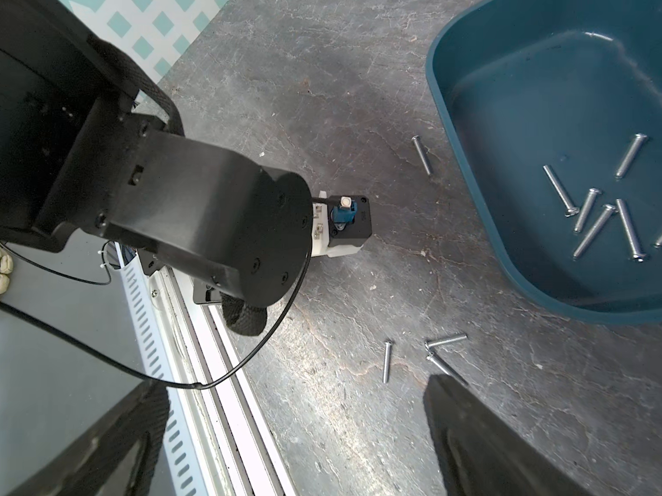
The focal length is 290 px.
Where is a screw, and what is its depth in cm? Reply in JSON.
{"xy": [573, 208], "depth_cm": 22.7}
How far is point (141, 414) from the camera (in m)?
0.085
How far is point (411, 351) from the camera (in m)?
0.254
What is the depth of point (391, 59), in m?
0.351
